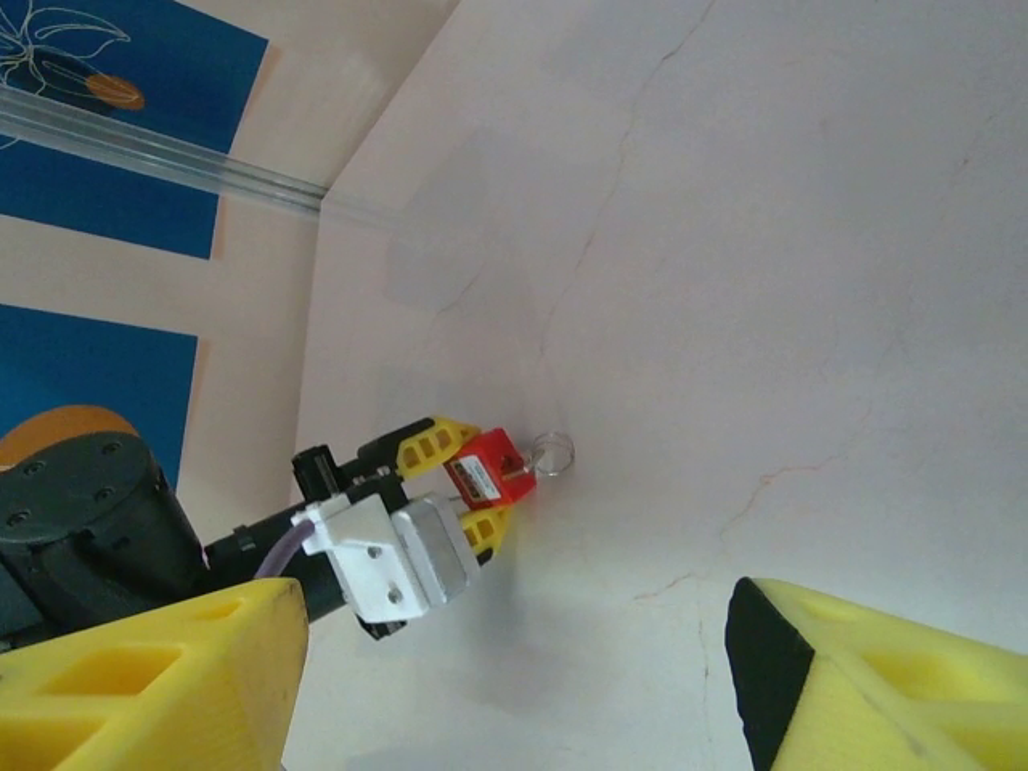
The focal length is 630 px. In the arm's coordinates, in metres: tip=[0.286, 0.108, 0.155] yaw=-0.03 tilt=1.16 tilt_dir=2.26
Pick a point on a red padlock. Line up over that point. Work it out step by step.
Red padlock: at (484, 473)
Where the gripper would land: (968, 598)
Error right in the picture ≈ -0.209 m
Error up in the picture ≈ 0.060 m
Picture right, in the arm's axes = (cos(yaw), sin(yaw)) = (cos(-0.03), sin(-0.03)) = (1.000, -0.030)
Picture up, in the arm's axes = (-sin(yaw), cos(yaw)) = (0.030, 1.000)
Move = error right · picture right + error up · picture up = -0.209 · (1.000, -0.030) + 0.060 · (0.030, 1.000) = (-0.207, 0.066) m
Goal = tip + move = (0.286, 0.108) + (-0.207, 0.066) = (0.079, 0.174) m
Distance to move = √((-0.207)² + 0.066²) = 0.217 m
Already lined up (within 0.02 m)? 0.217 ≥ 0.02, so no
